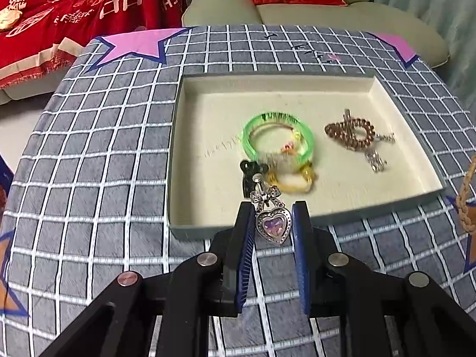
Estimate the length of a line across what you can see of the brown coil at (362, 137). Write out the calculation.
Physical size ~ 4.0 cm
Opposite edges: (352, 151), (372, 124)
Apparent size = sqrt((372 - 352)**2 + (151 - 124)**2) = 34 px
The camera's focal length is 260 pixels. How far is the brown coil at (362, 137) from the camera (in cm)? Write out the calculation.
Distance = focal length * physical size / apparent size = 260 * 4.0 / 34 = 30.6 cm
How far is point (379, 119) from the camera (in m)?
0.360
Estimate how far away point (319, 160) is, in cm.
29.4
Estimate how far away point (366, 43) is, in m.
0.544
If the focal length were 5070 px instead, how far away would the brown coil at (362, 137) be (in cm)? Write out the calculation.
Distance = focal length * physical size / apparent size = 5070 * 4.0 / 34 = 596.5 cm
